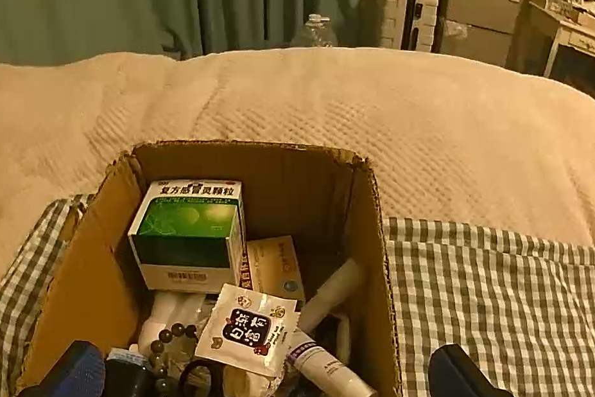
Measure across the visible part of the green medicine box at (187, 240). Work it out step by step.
Physical span ≈ 10.5 cm
Edge pixels: (187, 179), (187, 292)
Apparent span = 292 - 179 = 113 px
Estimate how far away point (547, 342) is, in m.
0.35
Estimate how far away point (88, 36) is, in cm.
120.0
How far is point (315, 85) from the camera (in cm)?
56.2
